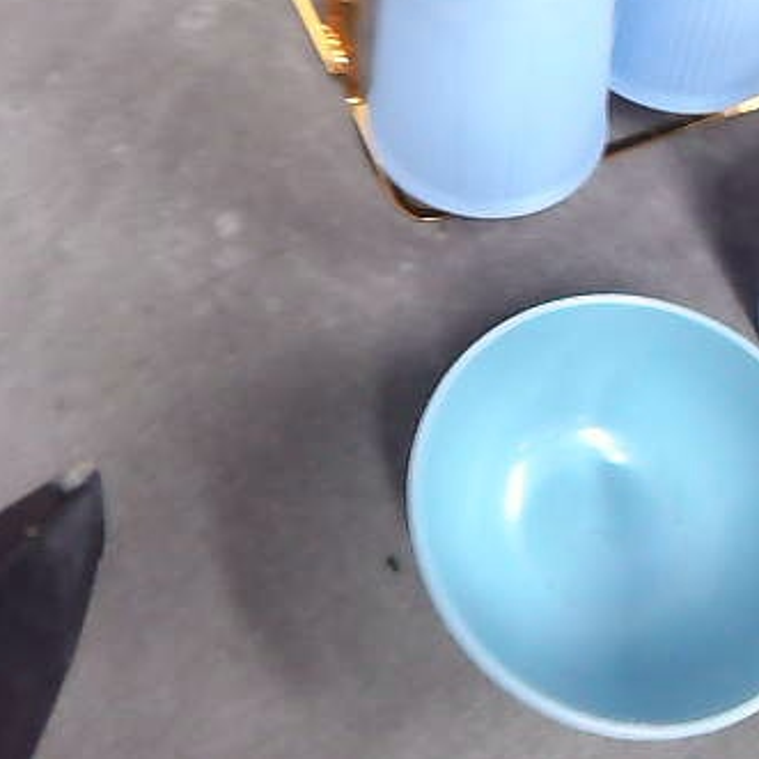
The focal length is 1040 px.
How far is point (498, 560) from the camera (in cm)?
31.8
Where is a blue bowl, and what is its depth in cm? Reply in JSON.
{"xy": [606, 445], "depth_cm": 34.0}
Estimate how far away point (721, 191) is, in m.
0.401
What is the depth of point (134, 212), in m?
0.388
